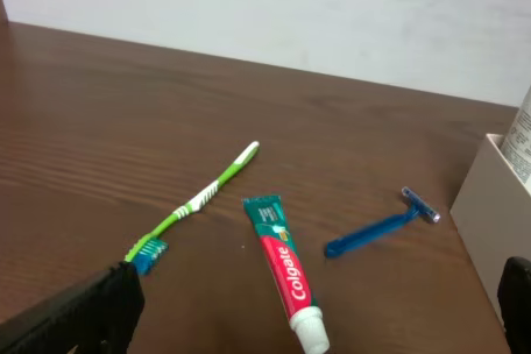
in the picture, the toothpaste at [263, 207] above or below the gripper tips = above
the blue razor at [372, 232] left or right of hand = right
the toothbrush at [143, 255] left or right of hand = left
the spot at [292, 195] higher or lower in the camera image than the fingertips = higher
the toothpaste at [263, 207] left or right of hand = left
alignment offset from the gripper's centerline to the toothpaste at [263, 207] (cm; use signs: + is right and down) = (-4.1, 11.8)
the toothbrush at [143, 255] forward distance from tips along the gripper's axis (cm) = 13.8
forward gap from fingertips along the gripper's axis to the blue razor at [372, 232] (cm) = 18.9
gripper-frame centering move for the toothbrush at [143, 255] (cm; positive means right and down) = (-12.1, 11.9)
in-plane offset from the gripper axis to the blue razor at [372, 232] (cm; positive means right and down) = (5.2, 13.8)
